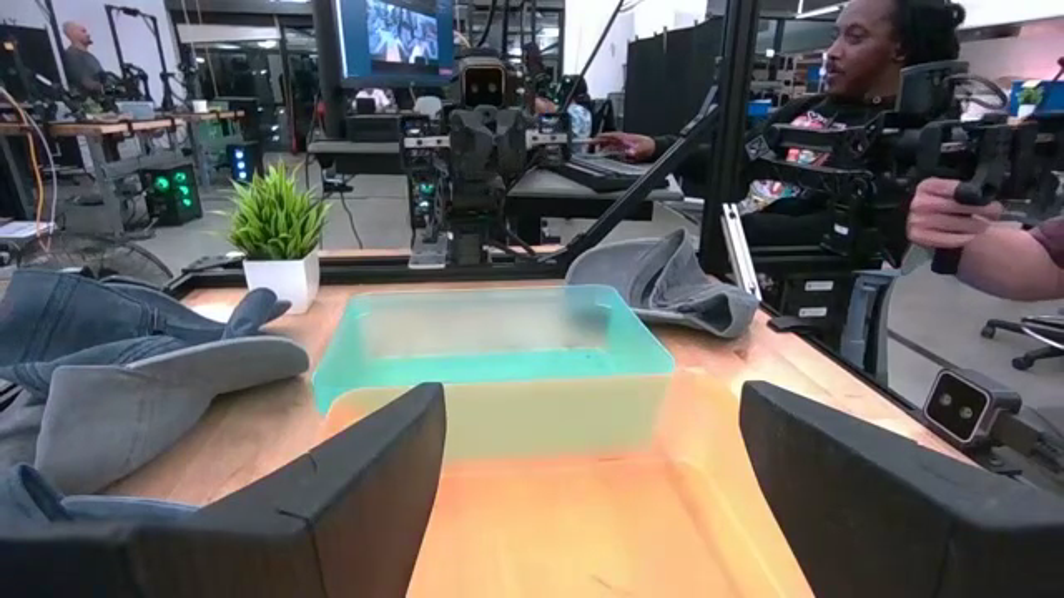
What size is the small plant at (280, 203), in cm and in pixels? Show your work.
Real size ~ 10.5 cm
Edges: (274, 259), (284, 166)
Apparent size = sqrt((284 - 274)**2 + (259 - 166)**2) = 94 px
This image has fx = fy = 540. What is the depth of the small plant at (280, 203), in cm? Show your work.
Distance = focal length * real size / apparent size = 540 * 10.5 / 94 = 60.3 cm
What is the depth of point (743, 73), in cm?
71.5
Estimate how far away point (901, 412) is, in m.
0.45
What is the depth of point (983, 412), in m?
0.39
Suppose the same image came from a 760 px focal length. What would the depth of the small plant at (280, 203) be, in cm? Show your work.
Distance = focal length * real size / apparent size = 760 * 10.5 / 94 = 84.9 cm
